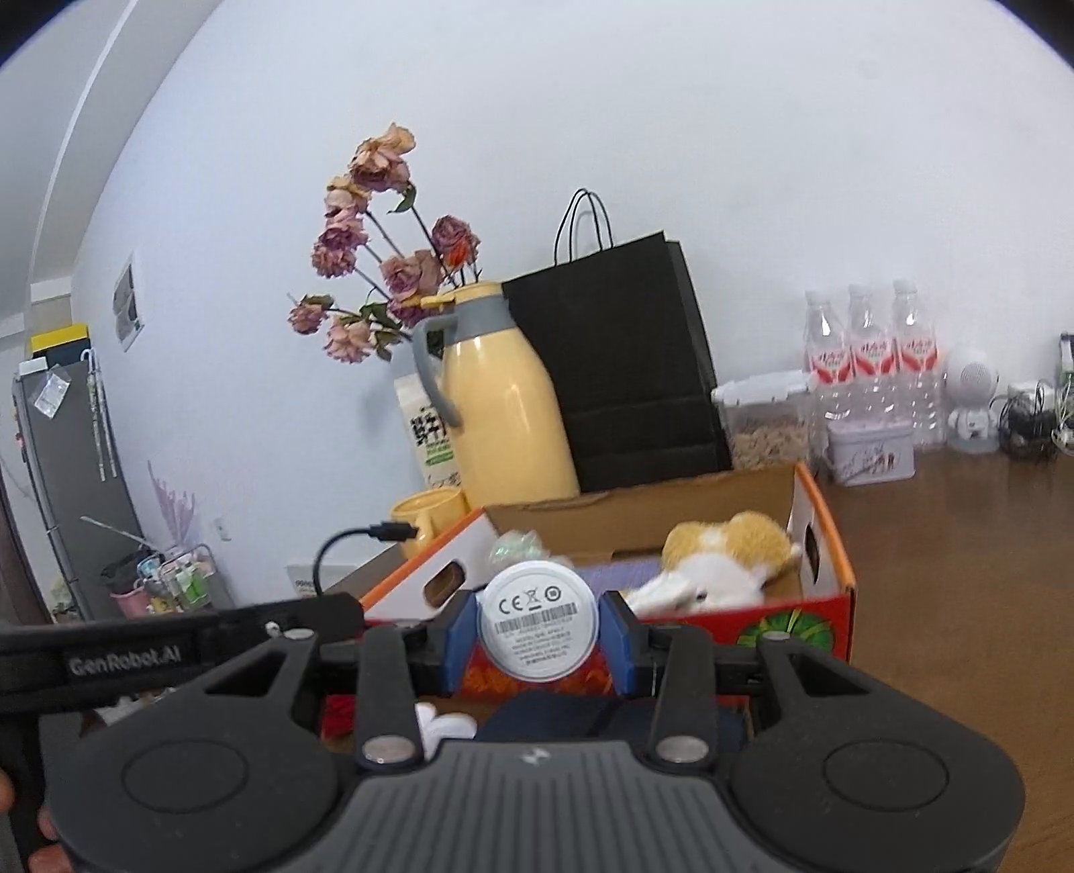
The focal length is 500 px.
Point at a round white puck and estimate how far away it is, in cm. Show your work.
Pixel: (538, 620)
Edge pixels: (532, 560), (544, 682)
Span in pixels = √((544 − 532)² + (682 − 560)²) = 123 px
True span ≈ 3.4 cm
Depth = focal length × true span / span in pixels = 500 × 3.4 / 123 = 13.8 cm
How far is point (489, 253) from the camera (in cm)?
74.7
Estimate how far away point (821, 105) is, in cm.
44.6
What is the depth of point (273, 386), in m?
1.115
